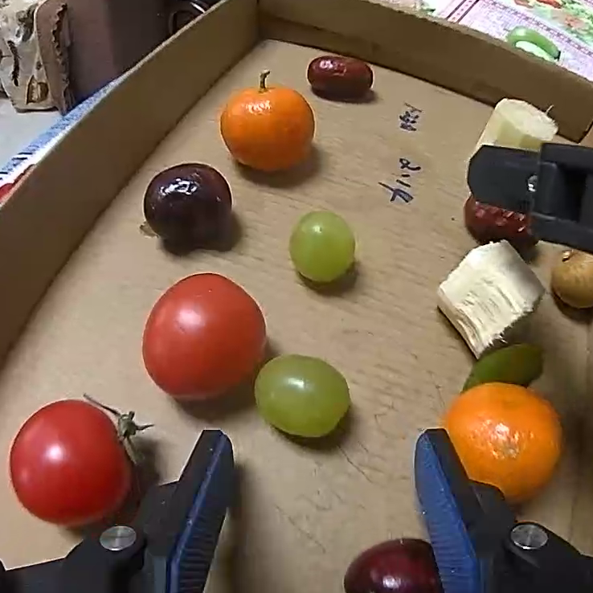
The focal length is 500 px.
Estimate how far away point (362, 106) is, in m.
0.224
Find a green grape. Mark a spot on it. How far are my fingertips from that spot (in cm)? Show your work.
Where the fingertips would meet: pixel (322, 443), depth ≈ 13.1 cm
Green grape: pixel (300, 394), depth ≈ 12.7 cm
Ahead = object depth − fingertip depth = 12.7 − 13.1 = -0.4 cm
Right of the fingertips ≈ -0.6 cm
Down from the fingertips ≈ -1.4 cm
Distance = √(ahead² + right² + down²) = √((-0.4)² + (-0.6)² + (-1.4)²) = 1.6 cm
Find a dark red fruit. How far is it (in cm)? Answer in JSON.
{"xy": [394, 579], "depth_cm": 10.1}
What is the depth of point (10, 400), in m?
0.135
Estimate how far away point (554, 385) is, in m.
0.159
